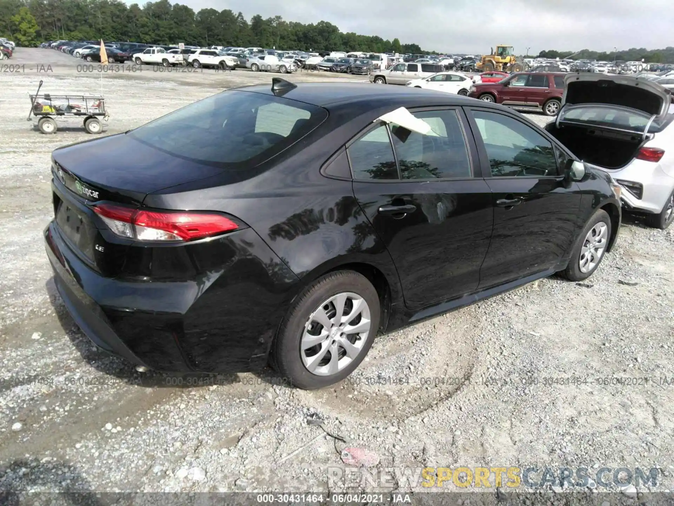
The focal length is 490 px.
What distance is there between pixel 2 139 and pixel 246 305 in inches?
398

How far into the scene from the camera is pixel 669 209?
6.77 meters

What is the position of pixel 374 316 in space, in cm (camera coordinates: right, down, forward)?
(24, 40, 311)

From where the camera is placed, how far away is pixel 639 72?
142 feet

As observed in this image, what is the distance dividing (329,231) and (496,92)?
2111 centimetres

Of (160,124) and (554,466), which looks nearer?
(554,466)

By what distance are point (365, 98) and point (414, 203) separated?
758mm

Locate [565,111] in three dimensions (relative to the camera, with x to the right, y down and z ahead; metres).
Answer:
(3.49, -2.17, 7.54)

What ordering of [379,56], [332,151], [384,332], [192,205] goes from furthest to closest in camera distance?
[379,56]
[384,332]
[332,151]
[192,205]

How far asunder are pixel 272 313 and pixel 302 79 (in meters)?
32.2

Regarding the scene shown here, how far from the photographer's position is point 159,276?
2.38 meters

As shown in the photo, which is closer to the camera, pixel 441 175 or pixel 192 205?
pixel 192 205

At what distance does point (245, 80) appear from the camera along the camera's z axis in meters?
32.5

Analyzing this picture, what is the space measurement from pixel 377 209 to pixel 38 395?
225cm

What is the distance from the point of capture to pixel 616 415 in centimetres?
306

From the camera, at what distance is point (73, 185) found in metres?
2.73

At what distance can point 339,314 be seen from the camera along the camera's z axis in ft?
9.57

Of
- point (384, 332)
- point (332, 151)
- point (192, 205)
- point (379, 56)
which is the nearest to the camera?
point (192, 205)

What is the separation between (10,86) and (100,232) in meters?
22.2

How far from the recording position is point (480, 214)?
11.3ft

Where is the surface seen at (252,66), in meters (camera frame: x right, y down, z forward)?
(-7.91, -17.41, 46.06)

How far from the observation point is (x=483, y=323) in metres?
4.05
